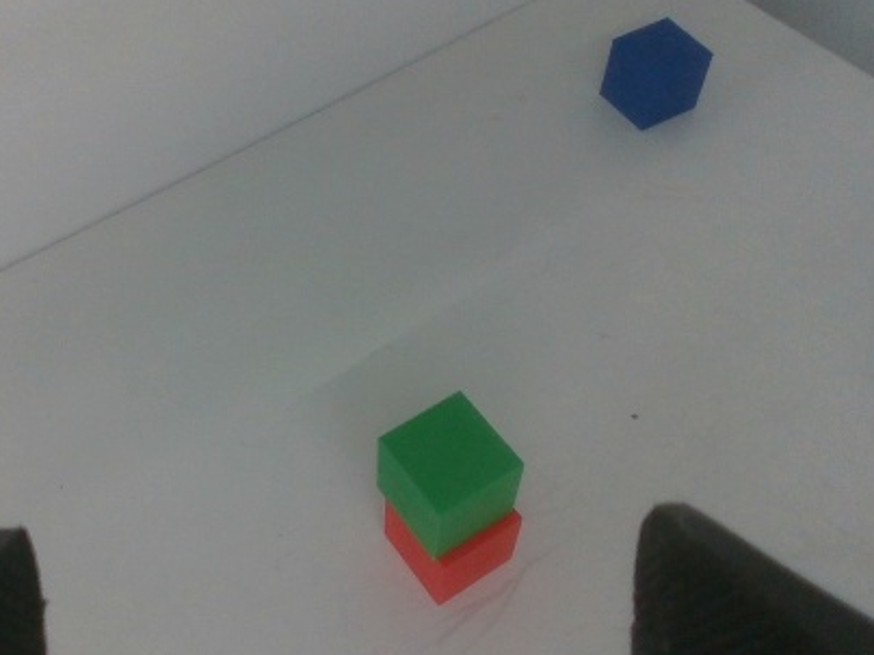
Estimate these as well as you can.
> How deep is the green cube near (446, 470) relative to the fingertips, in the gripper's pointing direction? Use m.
0.296
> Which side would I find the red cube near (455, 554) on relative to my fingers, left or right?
right
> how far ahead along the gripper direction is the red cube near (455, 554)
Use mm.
306
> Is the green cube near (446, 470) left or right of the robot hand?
right
